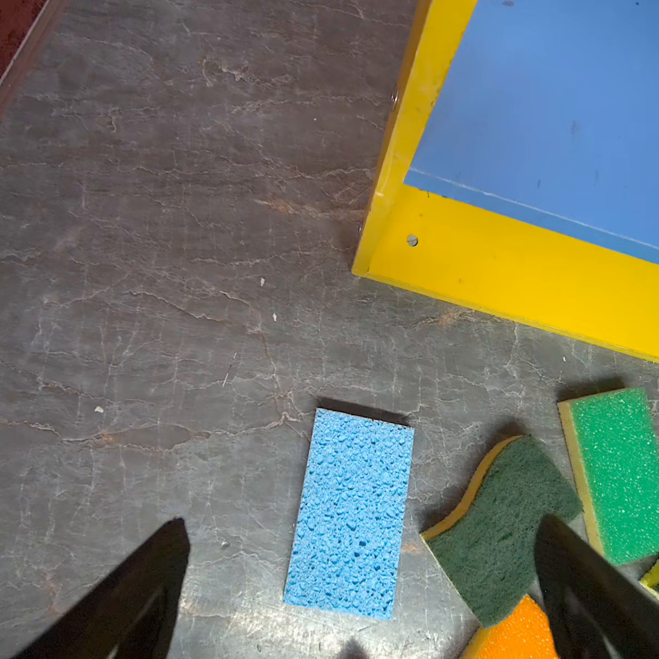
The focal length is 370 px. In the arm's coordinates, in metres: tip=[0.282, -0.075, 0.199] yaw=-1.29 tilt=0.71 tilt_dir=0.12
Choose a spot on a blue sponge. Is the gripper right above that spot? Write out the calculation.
Blue sponge: at (356, 484)
Where the gripper would land: (325, 464)
Offset right in the image ~ 0.022 m
Offset up in the image ~ -0.013 m
Image right, in the arm's axes = (cos(yaw), sin(yaw)) = (cos(-1.29), sin(-1.29)) = (0.277, -0.961)
Image up, in the arm's axes = (-sin(yaw), cos(yaw)) = (0.961, 0.277)
Move = offset right * image right + offset up * image up = 0.022 * (0.277, -0.961) + (-0.013) * (0.961, 0.277) = (-0.006, -0.025) m
Target = tip + move = (0.282, -0.075) + (-0.006, -0.025) = (0.276, -0.100) m
Distance to move = sqrt((-0.006)**2 + (-0.025)**2) = 0.026 m
Lined up (within 0.02 m)? 0.026 >= 0.02, so no
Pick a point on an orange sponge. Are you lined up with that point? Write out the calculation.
Orange sponge: at (520, 637)
Where the gripper would land: (325, 464)
Offset right in the image ~ 0.136 m
Offset up in the image ~ -0.109 m
Image right, in the arm's axes = (cos(yaw), sin(yaw)) = (cos(-1.29), sin(-1.29)) = (0.277, -0.961)
Image up, in the arm's axes = (-sin(yaw), cos(yaw)) = (0.961, 0.277)
Move = offset right * image right + offset up * image up = 0.136 * (0.277, -0.961) + (-0.109) * (0.961, 0.277) = (-0.067, -0.161) m
Target = tip + move = (0.282, -0.075) + (-0.067, -0.161) = (0.215, -0.236) m
Distance to move = sqrt((-0.067)**2 + (-0.161)**2) = 0.174 m
Lined up (within 0.02 m)? 0.174 >= 0.02, so no
